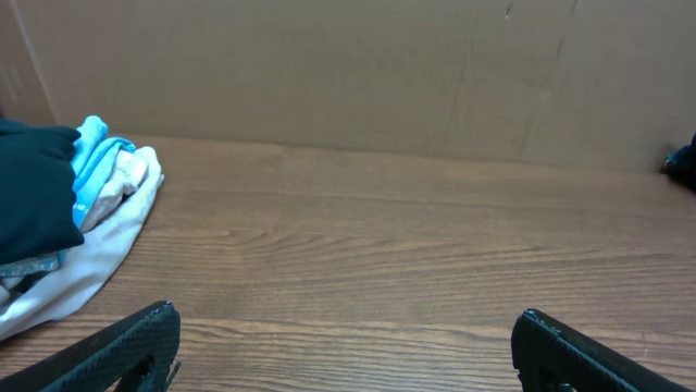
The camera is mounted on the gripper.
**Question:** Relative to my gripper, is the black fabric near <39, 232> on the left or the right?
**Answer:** Left

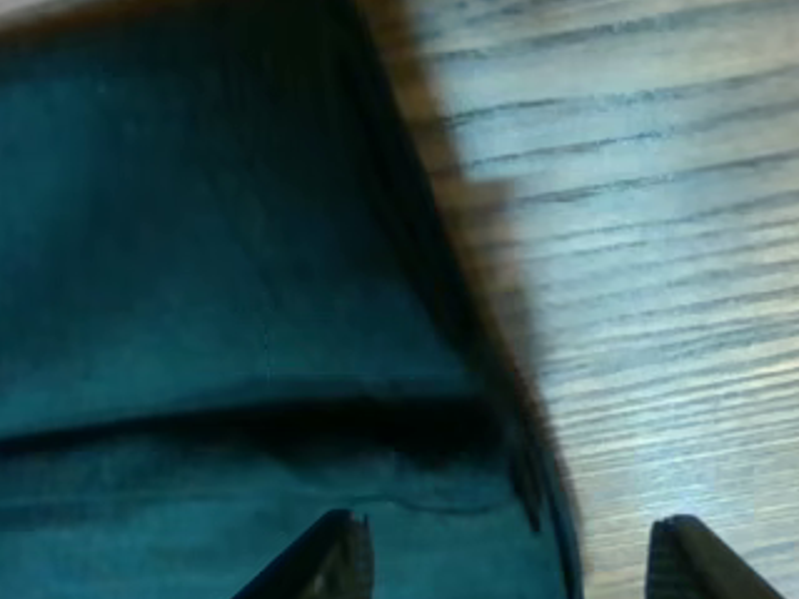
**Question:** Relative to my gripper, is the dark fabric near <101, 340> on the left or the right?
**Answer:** Left

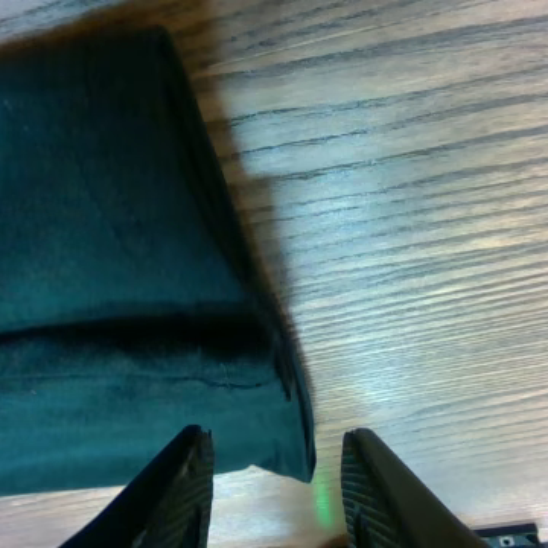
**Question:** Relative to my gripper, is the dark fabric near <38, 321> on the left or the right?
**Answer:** Left

